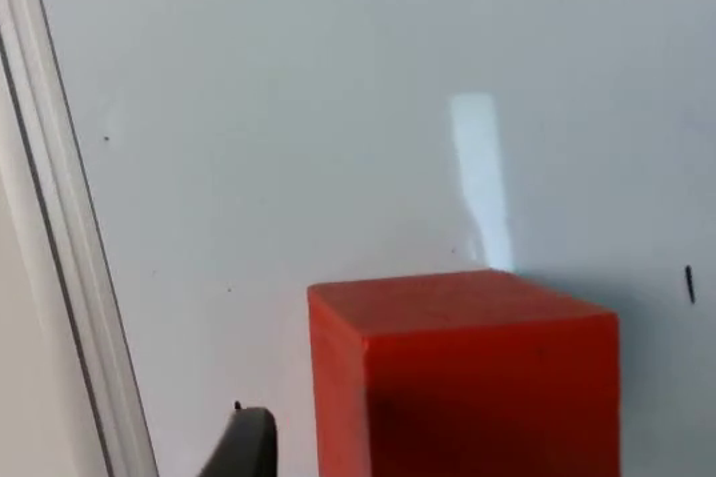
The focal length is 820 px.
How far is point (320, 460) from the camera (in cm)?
20.0
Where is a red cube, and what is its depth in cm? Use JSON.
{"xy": [463, 399], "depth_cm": 15.4}
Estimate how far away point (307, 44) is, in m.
0.20
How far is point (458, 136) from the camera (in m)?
0.20
